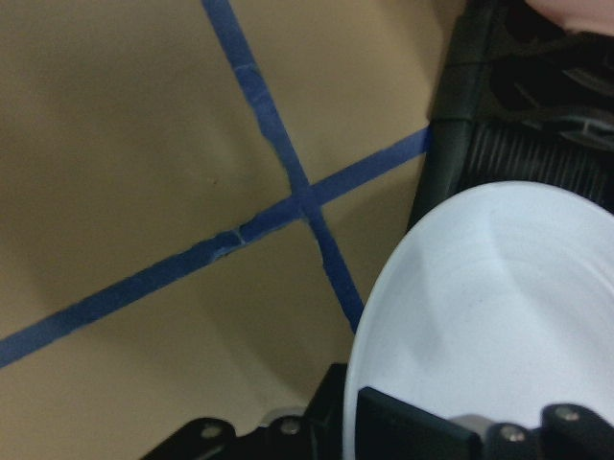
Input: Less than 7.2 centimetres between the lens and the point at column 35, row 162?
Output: No
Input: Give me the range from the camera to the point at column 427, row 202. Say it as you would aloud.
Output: Twenty centimetres
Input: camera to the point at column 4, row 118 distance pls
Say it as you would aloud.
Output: Fifteen centimetres
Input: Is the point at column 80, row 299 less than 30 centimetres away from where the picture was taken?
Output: Yes
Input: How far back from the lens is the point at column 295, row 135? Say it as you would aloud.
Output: Nineteen centimetres
